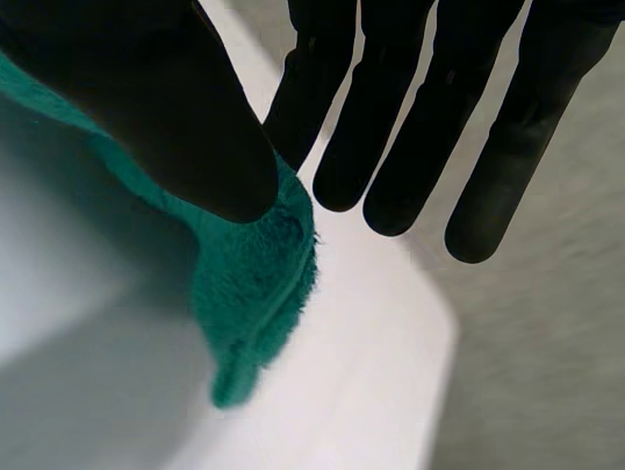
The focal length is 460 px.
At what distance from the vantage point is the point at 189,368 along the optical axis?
1.037 ft

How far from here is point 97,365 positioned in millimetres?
271

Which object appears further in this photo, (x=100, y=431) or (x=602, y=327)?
(x=602, y=327)

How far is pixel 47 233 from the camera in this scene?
29.4 cm

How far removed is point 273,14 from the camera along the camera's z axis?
713 millimetres

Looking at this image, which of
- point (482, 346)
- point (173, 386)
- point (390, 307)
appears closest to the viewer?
point (173, 386)

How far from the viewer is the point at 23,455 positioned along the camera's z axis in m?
0.222

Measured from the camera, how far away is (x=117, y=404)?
0.878ft

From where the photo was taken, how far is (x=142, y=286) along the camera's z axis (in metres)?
0.323

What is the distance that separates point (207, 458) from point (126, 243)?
0.158m

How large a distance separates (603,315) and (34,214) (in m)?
0.709

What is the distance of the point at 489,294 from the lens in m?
0.706

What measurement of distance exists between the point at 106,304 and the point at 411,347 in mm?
385

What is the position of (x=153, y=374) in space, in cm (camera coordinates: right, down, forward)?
(-10.2, 8.9, 29.5)

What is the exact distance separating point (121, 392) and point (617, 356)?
69.1cm

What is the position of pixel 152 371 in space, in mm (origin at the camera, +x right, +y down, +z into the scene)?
(-102, 88, 295)

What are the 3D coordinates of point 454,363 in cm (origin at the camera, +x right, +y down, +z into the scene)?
(24.3, 21.9, 76.4)

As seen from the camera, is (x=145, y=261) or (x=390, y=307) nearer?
(x=145, y=261)

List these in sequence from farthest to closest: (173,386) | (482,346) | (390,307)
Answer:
(482,346) → (390,307) → (173,386)

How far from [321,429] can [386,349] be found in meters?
0.165

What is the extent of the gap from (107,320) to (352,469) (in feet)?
0.759

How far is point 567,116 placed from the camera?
1.945 feet
